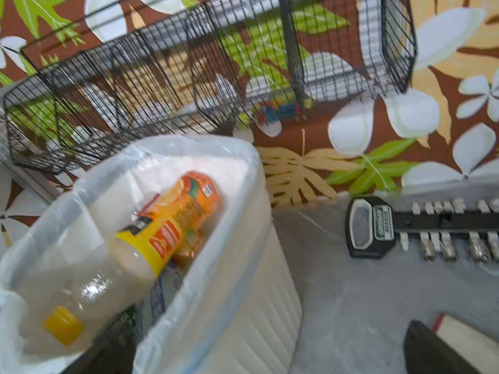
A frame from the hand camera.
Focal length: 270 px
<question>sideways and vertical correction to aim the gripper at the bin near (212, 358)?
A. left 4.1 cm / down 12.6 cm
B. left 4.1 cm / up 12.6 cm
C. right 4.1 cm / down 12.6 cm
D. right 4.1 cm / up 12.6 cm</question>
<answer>A</answer>
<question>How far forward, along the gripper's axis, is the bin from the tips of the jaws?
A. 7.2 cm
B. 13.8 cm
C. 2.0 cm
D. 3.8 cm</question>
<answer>A</answer>
